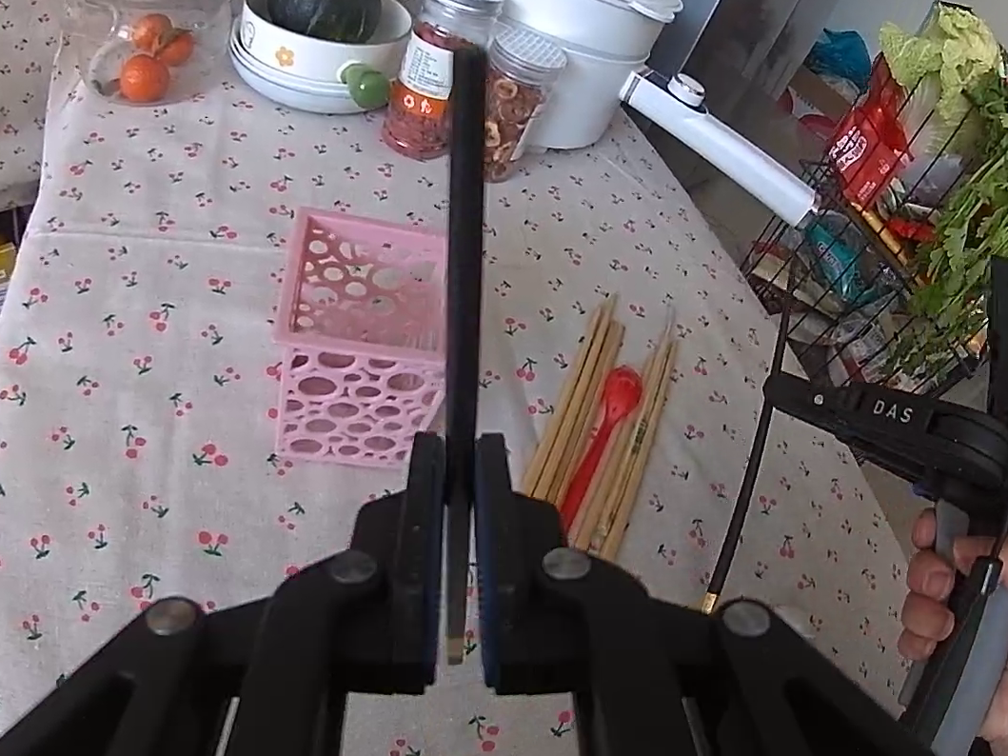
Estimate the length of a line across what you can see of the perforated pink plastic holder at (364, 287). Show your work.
Physical size ~ 11.8 cm
Edge pixels: (348, 463), (373, 219)
Apparent size = sqrt((373 - 348)**2 + (463 - 219)**2) = 245 px
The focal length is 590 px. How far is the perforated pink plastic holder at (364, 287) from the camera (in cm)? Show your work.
Distance = focal length * physical size / apparent size = 590 * 11.8 / 245 = 28.4 cm
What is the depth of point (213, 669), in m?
0.058
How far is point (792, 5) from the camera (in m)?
0.826
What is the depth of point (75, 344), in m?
0.270
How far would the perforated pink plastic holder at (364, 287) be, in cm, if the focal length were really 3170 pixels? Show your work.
Distance = focal length * physical size / apparent size = 3170 * 11.8 / 245 = 152.7 cm
